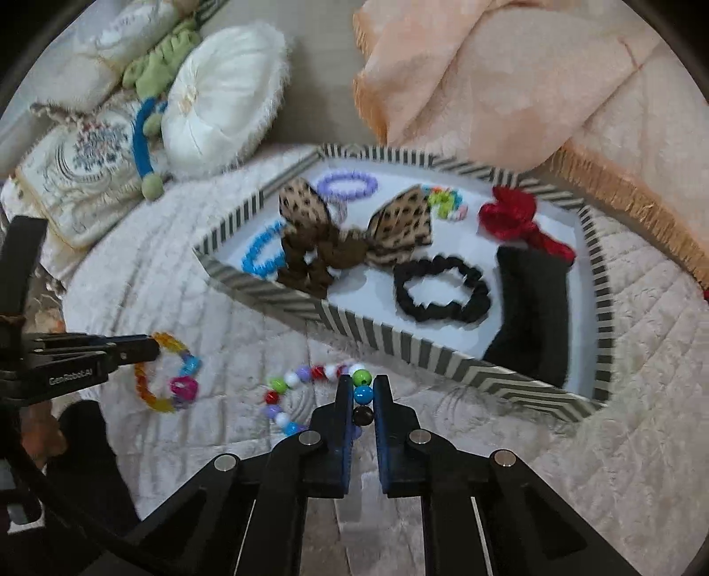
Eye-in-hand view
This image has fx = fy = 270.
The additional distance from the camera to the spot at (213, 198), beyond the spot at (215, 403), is 20 centimetres.
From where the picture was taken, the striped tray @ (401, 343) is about 15 centimetres away.
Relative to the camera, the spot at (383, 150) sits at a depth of 28 centimetres.
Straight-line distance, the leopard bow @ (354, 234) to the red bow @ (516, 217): 15 centimetres.
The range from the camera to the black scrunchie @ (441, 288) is 19 centimetres.
